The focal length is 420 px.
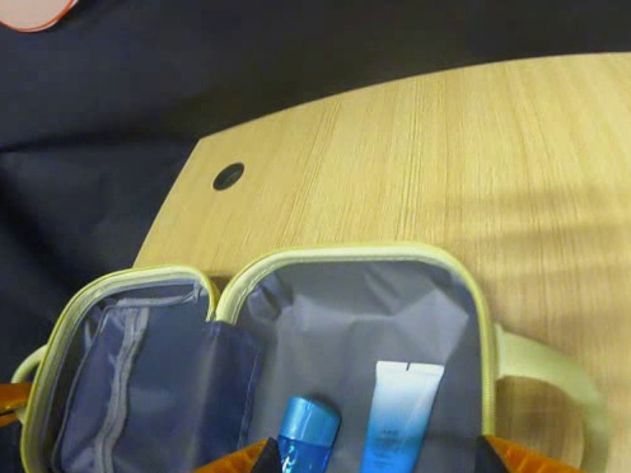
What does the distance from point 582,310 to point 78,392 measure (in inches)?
20.94

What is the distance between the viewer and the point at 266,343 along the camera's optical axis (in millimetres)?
348

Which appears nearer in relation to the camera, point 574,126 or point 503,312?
point 503,312

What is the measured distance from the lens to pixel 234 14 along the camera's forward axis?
16.13 inches

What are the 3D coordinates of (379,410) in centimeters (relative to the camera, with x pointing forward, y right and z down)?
(26.3, 4.3, 13.9)

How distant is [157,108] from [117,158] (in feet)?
0.564

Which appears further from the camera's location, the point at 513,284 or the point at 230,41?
the point at 230,41

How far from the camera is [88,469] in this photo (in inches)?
12.80

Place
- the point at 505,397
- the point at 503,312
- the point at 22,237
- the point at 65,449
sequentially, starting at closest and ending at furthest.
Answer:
1. the point at 505,397
2. the point at 503,312
3. the point at 65,449
4. the point at 22,237

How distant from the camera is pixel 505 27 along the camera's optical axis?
0.379m

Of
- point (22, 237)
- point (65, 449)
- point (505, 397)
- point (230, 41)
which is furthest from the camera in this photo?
point (22, 237)

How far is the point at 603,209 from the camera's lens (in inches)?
11.50

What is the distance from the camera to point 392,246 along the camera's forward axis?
286 millimetres

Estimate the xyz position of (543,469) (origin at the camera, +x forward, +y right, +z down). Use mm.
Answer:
(94, 70, 83)

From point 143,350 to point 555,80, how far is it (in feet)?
1.957

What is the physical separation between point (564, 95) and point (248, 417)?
505 mm

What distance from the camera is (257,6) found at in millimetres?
398

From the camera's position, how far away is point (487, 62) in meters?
0.446

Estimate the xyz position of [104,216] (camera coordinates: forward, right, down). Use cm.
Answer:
(75.7, -43.0, -5.4)

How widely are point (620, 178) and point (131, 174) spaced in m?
0.757

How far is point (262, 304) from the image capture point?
13.97 inches

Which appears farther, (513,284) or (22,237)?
(22,237)

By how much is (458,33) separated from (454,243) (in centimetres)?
29.0
